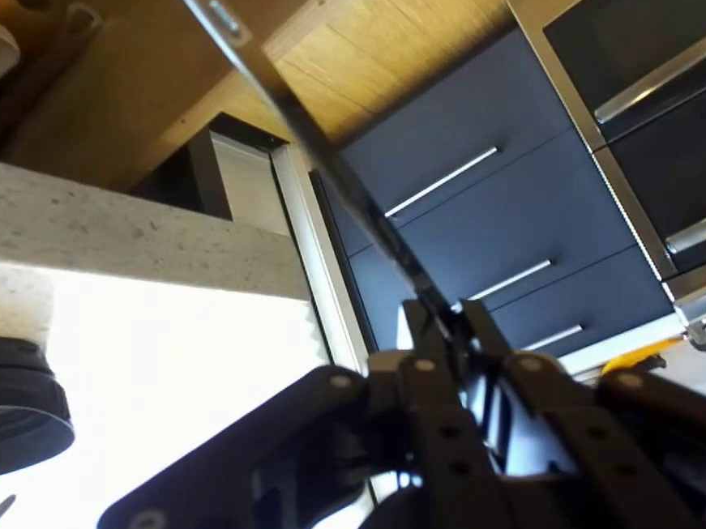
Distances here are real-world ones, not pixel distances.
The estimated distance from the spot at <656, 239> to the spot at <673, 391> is 90.8 centimeters.
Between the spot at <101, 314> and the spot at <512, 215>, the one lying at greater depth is the spot at <512, 215>.
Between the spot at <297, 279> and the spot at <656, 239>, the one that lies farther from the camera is the spot at <656, 239>.
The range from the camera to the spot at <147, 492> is 8.7 centimeters.
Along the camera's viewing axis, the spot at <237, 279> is 23.5 centimeters out.
